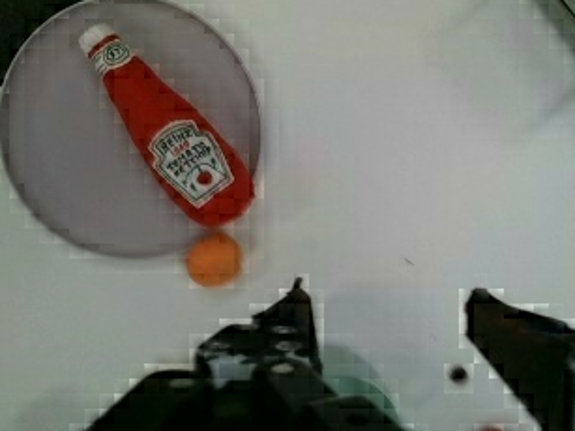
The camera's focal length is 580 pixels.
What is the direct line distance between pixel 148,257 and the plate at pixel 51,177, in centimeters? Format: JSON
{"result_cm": 11.3}
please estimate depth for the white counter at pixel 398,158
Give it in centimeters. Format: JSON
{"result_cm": 53.0}
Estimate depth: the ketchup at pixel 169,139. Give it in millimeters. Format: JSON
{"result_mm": 462}
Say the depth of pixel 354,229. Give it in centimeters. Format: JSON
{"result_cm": 52.7}
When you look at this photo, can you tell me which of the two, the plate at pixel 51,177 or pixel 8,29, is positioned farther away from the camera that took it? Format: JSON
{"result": "pixel 8,29"}
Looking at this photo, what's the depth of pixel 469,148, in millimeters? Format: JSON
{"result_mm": 531}
